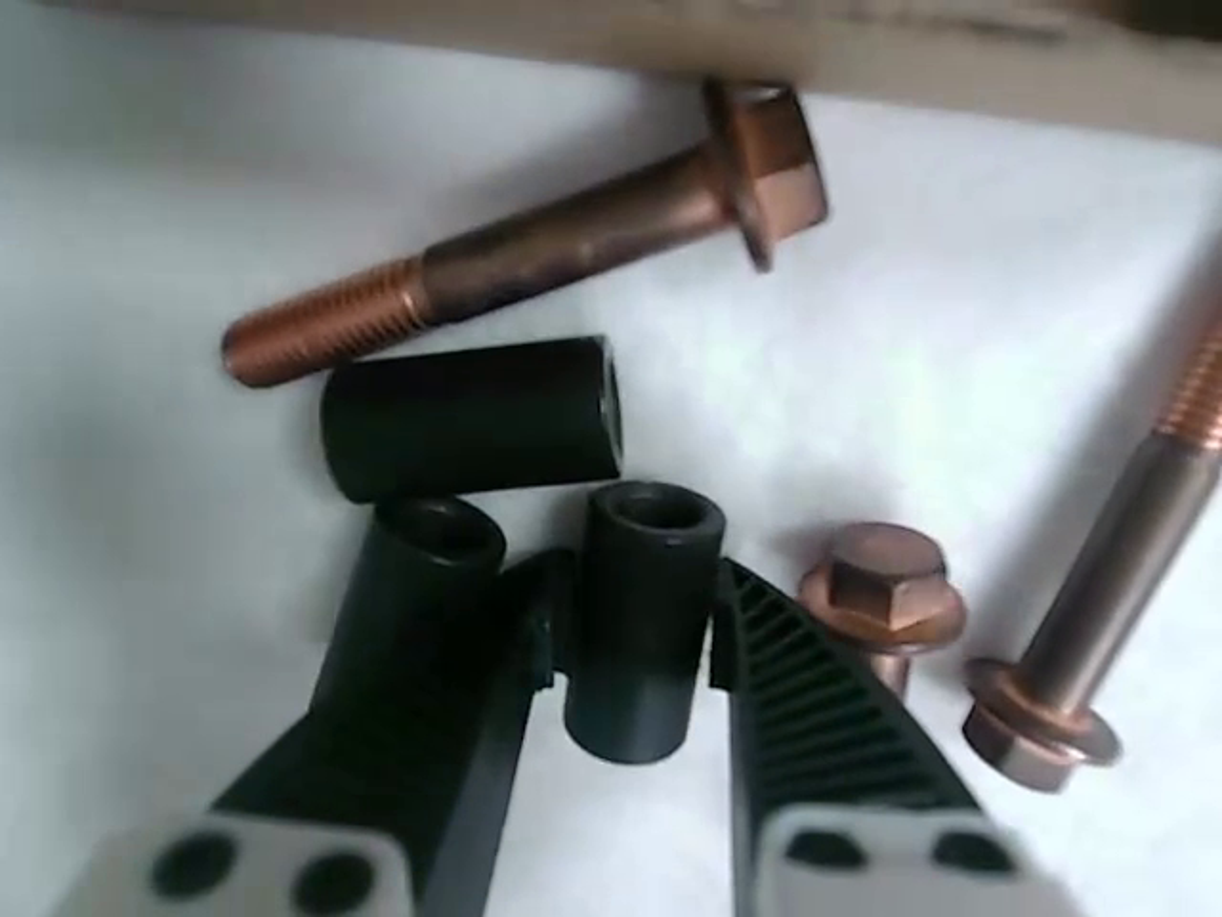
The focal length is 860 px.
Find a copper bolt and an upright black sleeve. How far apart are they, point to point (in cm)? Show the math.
Copper bolt: pixel (552, 239), depth ≈ 11.2 cm
Upright black sleeve: pixel (640, 618), depth ≈ 12.3 cm
Gap in the image plane ≈ 5.3 cm
Depth gap = 12.3 - 11.2 = 1.1 cm
Distance = √(gap in the image plane² + depth gap²) = √(5.3² + 1.1²) = 5.4 cm
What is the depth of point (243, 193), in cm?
12.0
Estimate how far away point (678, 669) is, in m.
0.13
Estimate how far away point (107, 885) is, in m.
0.07
